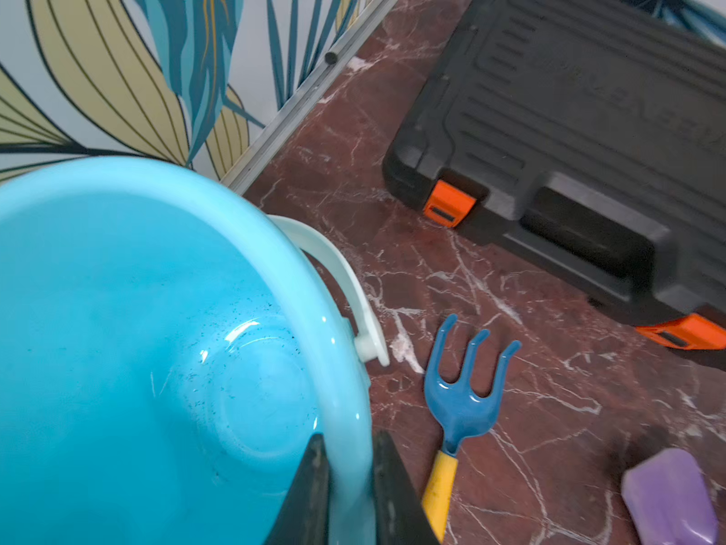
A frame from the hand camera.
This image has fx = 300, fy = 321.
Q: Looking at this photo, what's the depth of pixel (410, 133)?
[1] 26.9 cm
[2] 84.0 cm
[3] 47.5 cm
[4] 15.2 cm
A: 1
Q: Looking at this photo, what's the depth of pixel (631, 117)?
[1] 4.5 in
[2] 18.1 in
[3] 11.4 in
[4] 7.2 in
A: 3
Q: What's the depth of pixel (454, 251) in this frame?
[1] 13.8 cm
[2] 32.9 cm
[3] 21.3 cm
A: 2
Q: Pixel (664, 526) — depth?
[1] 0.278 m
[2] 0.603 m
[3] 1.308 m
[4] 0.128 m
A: 1
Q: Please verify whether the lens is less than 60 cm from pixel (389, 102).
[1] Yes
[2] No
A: 1
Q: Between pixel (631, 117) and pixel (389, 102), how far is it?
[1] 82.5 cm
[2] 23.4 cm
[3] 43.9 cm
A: 2
